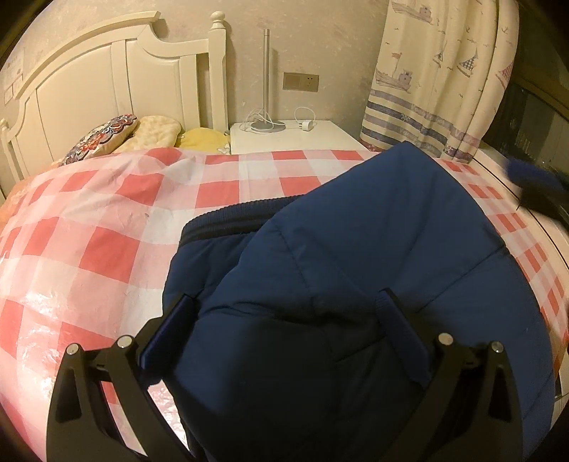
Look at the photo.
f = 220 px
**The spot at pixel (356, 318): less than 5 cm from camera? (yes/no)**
No.

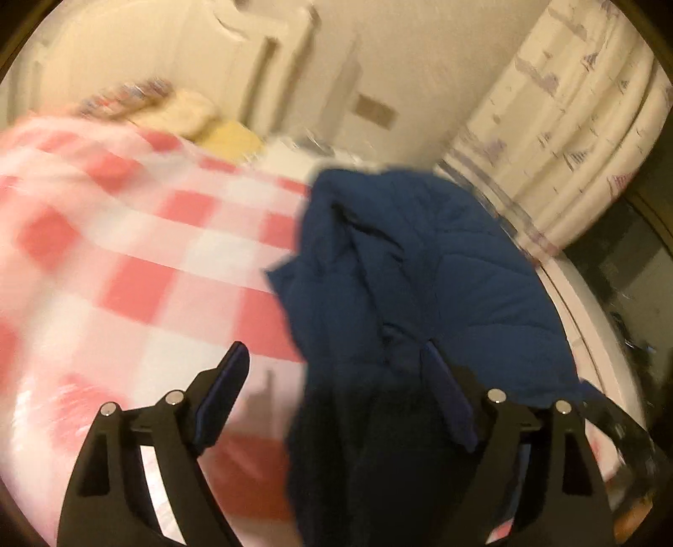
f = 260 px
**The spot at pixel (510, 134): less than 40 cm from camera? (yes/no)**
No.

